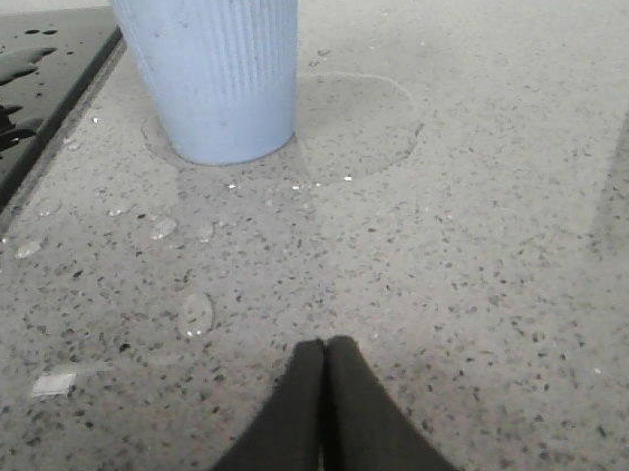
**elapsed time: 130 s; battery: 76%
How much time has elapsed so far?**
130 s

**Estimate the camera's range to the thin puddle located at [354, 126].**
26 cm

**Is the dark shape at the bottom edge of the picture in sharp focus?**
No, it looks blurry.

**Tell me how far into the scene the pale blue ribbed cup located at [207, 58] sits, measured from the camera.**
20 cm

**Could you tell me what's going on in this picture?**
A pale blue ribbed cup stands on a wet, speckled stone-like surface with water drops around it, next to a dark tray-like object and with a blurry dark gripper tip at the bottom.

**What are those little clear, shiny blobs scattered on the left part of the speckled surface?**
They look like drops of water.

